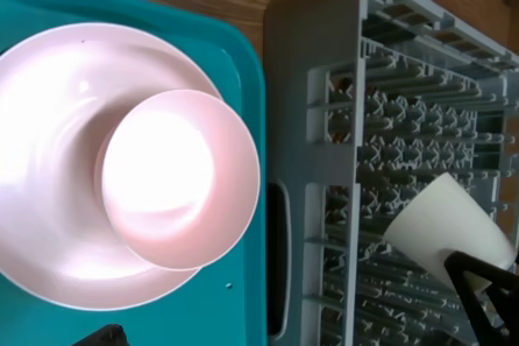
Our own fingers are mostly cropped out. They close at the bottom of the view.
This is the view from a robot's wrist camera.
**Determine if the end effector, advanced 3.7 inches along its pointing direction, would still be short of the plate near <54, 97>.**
Yes

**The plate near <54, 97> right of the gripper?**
No

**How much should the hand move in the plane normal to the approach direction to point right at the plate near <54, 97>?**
5.4 inches to the left / 1.3 inches up

